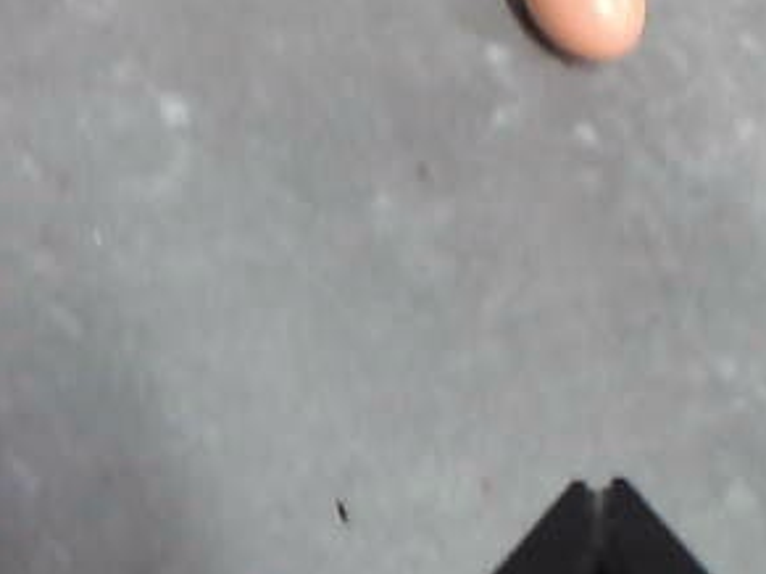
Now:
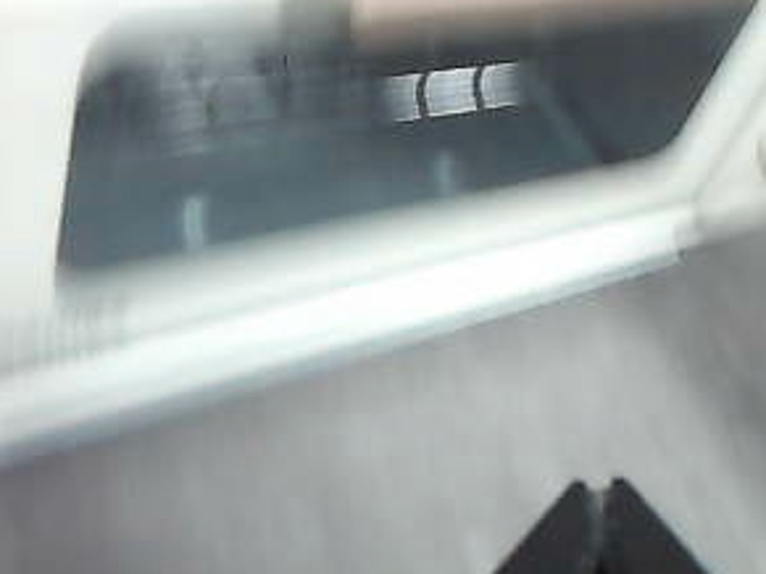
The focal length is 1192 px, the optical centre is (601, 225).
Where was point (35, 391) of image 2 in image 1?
out of view
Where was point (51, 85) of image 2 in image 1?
out of view
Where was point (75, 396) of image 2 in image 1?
out of view
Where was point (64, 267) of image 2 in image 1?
out of view
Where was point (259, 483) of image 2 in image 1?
out of view
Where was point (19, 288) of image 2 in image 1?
out of view
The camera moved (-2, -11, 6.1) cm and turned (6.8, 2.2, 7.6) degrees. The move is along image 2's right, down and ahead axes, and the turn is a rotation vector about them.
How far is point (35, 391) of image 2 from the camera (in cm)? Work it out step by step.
Match in image 1: out of view, so can't triangulate
Depth ≈ 34.0 cm
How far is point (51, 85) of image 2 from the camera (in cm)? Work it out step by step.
Match in image 1: out of view, so can't triangulate
Depth ≈ 26.2 cm
